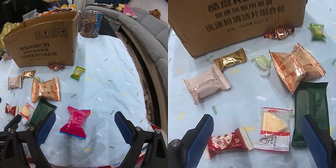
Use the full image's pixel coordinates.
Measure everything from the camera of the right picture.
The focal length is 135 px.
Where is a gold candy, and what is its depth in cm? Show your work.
Pixel: (230, 59)
Edges: (217, 66), (245, 54)
Size in the image = √((245 - 217)² + (66 - 54)²) = 30 px
Physical size ≈ 5.2 cm
Depth = focal length × physical size / size in the image = 135 × 5.2 / 30 = 23.4 cm
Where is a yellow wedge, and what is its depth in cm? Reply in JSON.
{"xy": [275, 128], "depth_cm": 16.0}
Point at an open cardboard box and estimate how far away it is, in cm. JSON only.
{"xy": [233, 10], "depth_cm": 18.3}
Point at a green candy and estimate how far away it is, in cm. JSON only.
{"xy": [317, 31], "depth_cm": 22.3}
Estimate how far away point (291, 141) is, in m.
0.157
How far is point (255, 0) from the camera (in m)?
0.178
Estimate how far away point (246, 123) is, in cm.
17.6
